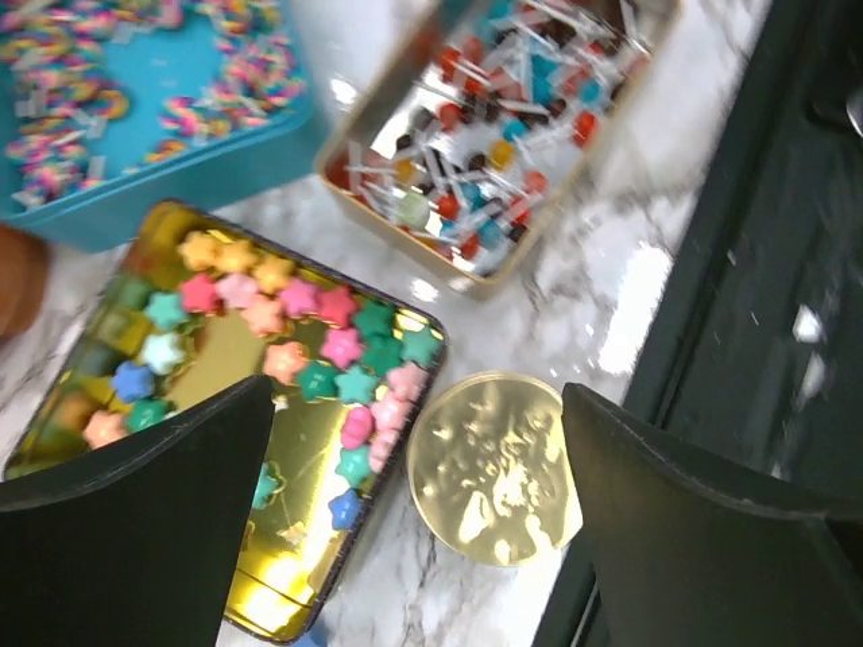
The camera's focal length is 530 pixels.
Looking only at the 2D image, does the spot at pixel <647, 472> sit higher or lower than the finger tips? The spot at pixel <647, 472> is lower in the 2D image.
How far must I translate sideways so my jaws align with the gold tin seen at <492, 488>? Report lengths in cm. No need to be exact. It comes to 3 centimetres right.
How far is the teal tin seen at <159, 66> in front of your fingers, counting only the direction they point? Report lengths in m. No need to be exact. That'd be 0.27 metres.
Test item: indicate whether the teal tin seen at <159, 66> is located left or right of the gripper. It's left for the teal tin seen at <159, 66>.
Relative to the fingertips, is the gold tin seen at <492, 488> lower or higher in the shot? In the shot, the gold tin seen at <492, 488> appears lower than the fingertips.
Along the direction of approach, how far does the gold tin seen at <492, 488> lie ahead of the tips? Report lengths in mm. Approx. 13 millimetres.
